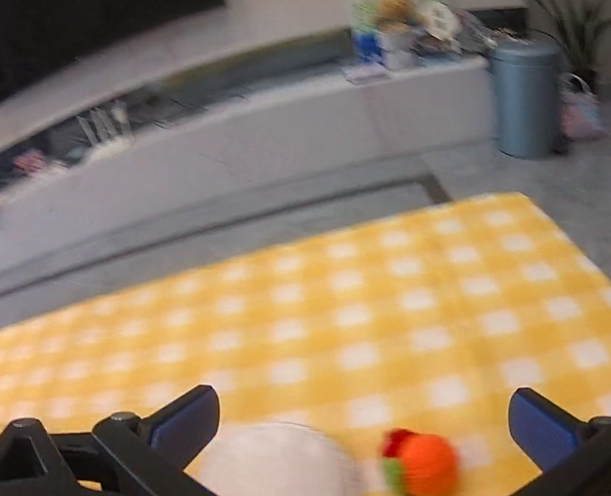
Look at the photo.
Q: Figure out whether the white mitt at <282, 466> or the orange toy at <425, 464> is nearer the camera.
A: The nearer one is the orange toy.
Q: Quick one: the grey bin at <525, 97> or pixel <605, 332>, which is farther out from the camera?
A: Probably the grey bin at <525, 97>.
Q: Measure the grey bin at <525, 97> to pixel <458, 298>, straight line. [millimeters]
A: Somewhere around 1243 millimetres.
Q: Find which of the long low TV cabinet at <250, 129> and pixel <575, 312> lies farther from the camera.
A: the long low TV cabinet at <250, 129>
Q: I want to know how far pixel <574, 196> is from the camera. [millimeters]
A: I'd say 1191 millimetres.
